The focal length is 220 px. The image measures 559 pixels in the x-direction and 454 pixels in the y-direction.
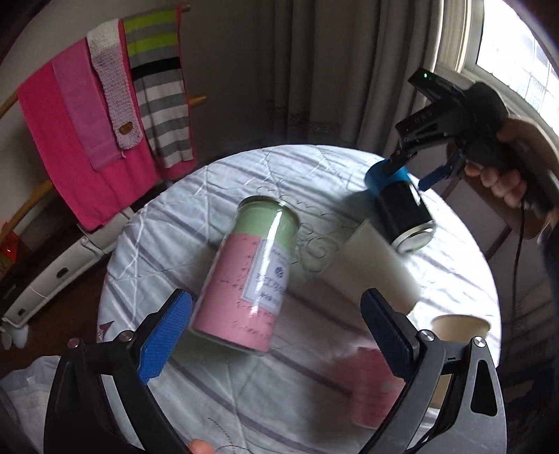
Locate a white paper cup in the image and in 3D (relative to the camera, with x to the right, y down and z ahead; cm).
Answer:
(377,265), at (8.6, 2.9, 16.5)

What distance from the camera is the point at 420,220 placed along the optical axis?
0.646 ft

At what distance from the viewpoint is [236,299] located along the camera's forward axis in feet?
0.471

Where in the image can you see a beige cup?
(458, 328)

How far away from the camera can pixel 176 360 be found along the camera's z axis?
0.540 ft

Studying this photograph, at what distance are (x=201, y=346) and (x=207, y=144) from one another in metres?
1.181

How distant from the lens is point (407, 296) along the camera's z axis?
0.512 feet

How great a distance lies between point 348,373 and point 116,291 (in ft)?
0.883

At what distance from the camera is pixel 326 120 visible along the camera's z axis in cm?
89.8

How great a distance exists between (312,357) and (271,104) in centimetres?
130.0

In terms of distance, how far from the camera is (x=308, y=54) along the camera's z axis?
70.2cm

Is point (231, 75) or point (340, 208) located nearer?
point (340, 208)

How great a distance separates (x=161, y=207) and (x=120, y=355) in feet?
0.852

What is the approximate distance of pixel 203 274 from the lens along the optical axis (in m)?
0.220

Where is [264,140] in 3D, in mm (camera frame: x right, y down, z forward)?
(-73, -611, 1349)

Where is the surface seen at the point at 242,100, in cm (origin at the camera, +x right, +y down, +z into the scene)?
(-18.9, -76.2, 107.1)

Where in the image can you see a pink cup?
[374,388]

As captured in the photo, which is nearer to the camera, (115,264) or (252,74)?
(115,264)

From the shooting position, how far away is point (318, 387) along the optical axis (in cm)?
15.4

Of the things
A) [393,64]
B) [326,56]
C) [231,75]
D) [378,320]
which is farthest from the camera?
[231,75]
